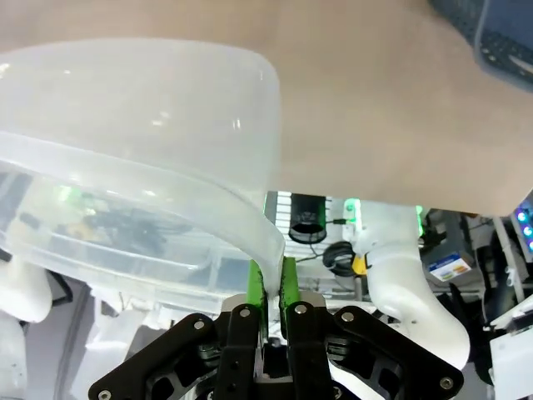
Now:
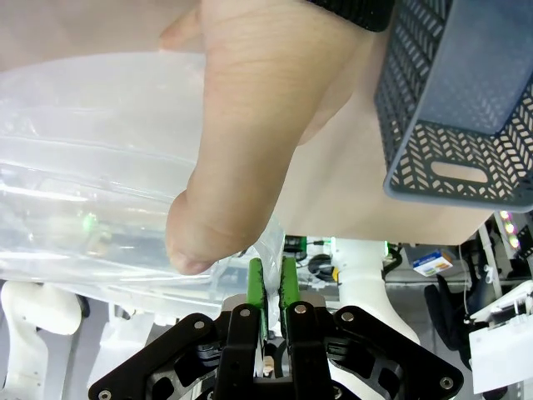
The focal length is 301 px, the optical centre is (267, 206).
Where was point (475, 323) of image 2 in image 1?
[495, 330]
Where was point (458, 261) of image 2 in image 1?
[472, 268]
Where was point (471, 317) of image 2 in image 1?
[492, 324]
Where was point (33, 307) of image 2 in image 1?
out of view
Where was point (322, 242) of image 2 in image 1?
[344, 221]
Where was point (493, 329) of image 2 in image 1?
[516, 335]
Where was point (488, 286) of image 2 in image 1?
[506, 291]
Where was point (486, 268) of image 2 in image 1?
[508, 270]
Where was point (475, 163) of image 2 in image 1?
out of view
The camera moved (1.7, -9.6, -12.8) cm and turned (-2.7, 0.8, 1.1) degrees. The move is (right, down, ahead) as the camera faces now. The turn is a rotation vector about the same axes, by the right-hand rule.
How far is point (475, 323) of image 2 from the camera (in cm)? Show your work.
In image 1: (495, 330)
Lens distortion: too large to triangulate
Depth ≈ 143.0 cm
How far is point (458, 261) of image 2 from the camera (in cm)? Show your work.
In image 1: (472, 268)
Lens distortion: too large to triangulate
Depth ≈ 230.6 cm
